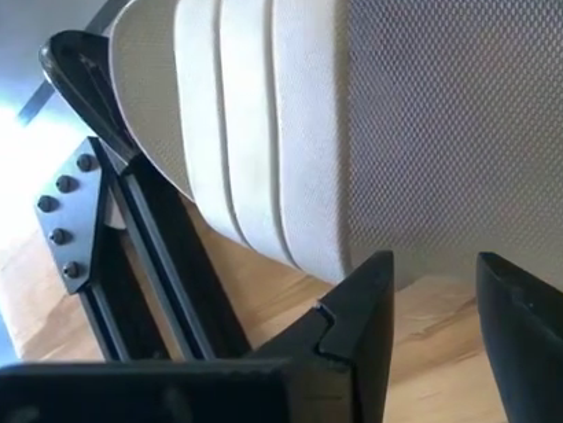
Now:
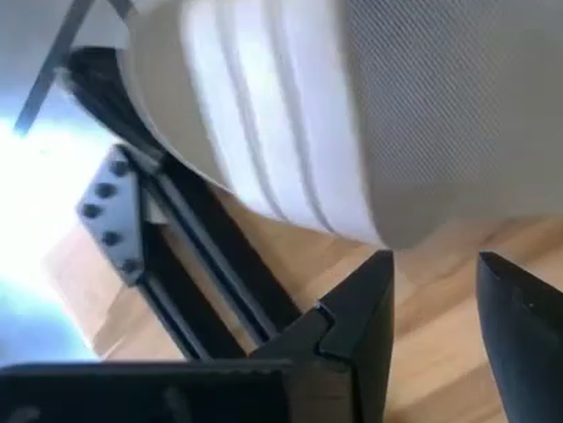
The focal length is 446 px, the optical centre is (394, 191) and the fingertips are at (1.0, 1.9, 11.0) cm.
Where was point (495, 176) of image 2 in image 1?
[488, 229]
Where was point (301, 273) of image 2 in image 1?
[260, 309]
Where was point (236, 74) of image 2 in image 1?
[218, 69]
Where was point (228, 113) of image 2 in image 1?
[205, 111]
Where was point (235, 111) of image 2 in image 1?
[213, 109]
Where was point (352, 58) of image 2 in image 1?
[346, 65]
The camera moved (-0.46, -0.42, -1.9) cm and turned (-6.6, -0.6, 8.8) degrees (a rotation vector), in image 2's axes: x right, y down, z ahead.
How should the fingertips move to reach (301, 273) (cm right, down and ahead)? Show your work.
Same point in image 1: (260, 309)
Lens distortion: small
Without the rotation = (260, 309) rotated by (6.6, 0.6, -8.8) degrees = (284, 273)
Disparity in x = 284 - 301 = -17 px
Pixels from centre = 284 - 394 = -110 px
Depth = (focal length × move right - pixels from centre × move ahead) / disparity = (446 × (-0.46) - (-110) × (-1.9)) / (-17) = (-205.16 - 209) / (-17) = -414.16 / (-17) = 24.4 cm
Right of the camera = (x - centre x) × depth / focal length = (301 - 394) × 24.4 / 446 = -5.1 cm
Down from the camera = (y - centre y) × depth / focal length = (273 - 191) × 24.4 / 446 = 4.5 cm
Offset = (right, down, depth) - fingertips = (-5.1, 4.5, 24.4) - (1.0, 1.9, 11.0) = (-6.1, 2.6, 13.4) cm
Between the fingers? no
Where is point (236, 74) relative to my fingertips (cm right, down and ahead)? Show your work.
Same point in image 1: (218, 69)
Lens distortion: small
Without the rotation = (218, 69) rotated by (6.6, 0.6, -8.8) degrees = (196, 42)
Disparity in x = 196 - 236 = -40 px
Pixels from centre = 196 - 394 = -198 px
Depth = (focal length × move right - pixels from centre × move ahead) / disparity = (446 × (-0.46) - (-198) × (-1.9)) / (-40) = (-205.16 - 376.2) / (-40) = -581.36 / (-40) = 14.5 cm
Right of the camera = (x - centre x) × depth / focal length = (236 - 394) × 14.5 / 446 = -5.1 cm
Down from the camera = (y - centre y) × depth / focal length = (74 - 191) × 14.5 / 446 = -3.8 cm
Offset = (right, down, depth) - fingertips = (-5.1, -3.8, 14.5) - (1.0, 1.9, 11.0) = (-6.1, -5.7, 3.5) cm
Between the fingers? no
